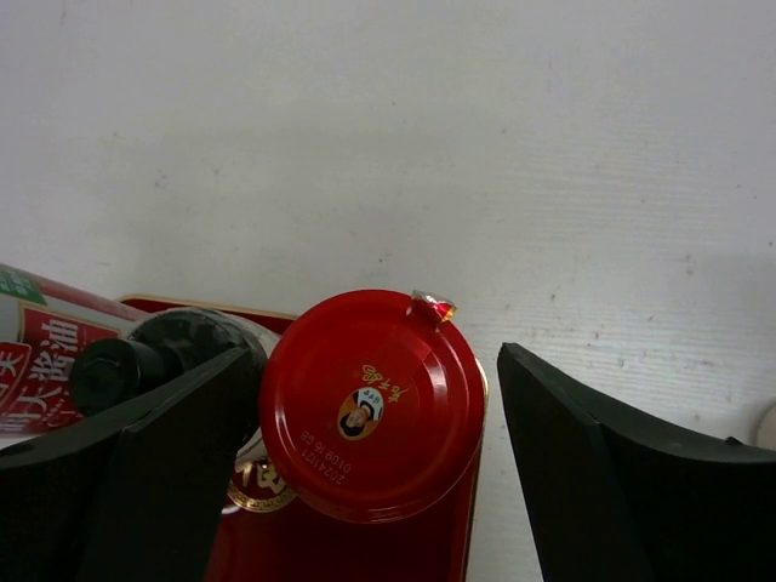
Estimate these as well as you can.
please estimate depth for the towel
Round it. No towel in view, so I can't say.
